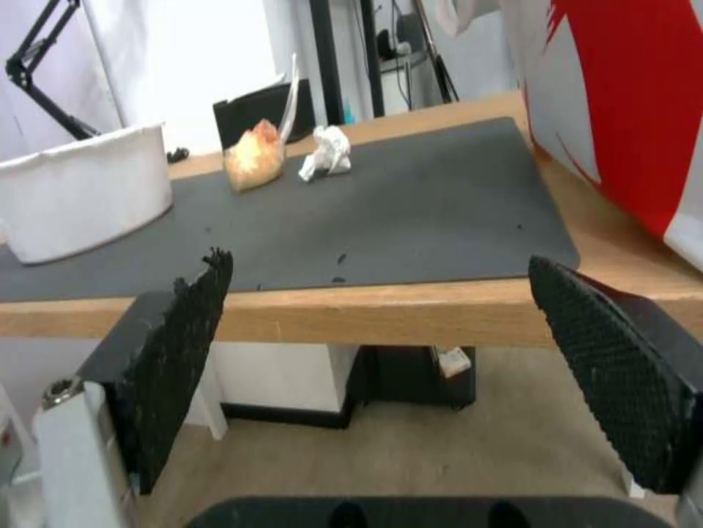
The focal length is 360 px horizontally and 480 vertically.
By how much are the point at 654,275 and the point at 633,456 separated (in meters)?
0.138

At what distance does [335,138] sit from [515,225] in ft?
0.901

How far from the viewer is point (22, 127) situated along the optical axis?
116.5cm

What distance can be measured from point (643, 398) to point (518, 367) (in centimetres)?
130.6

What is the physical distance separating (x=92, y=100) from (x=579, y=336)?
4.545ft

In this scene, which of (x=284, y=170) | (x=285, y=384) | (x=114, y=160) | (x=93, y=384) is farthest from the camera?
(x=285, y=384)

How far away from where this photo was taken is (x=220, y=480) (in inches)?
44.81

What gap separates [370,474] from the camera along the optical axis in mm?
1063

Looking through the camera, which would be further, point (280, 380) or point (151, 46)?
point (280, 380)

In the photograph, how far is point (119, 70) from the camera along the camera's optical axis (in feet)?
3.485

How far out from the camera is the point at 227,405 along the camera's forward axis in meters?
1.378

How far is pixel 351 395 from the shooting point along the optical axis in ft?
4.190

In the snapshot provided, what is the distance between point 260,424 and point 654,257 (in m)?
1.284

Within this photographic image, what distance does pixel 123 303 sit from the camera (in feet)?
0.999

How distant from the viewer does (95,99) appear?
1.098m

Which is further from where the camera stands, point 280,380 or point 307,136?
point 280,380

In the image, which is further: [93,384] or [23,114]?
[23,114]

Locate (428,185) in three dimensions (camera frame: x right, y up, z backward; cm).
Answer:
(7.8, 5.9, -36.3)

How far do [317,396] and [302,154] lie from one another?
0.790 m

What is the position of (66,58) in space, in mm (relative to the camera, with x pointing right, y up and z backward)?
(-855, 458, -1062)

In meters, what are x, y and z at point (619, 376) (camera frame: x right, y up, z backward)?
(0.061, -0.020, -0.081)

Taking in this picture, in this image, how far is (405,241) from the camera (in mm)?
272

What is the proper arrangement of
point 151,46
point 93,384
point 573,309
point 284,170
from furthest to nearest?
point 151,46
point 284,170
point 573,309
point 93,384
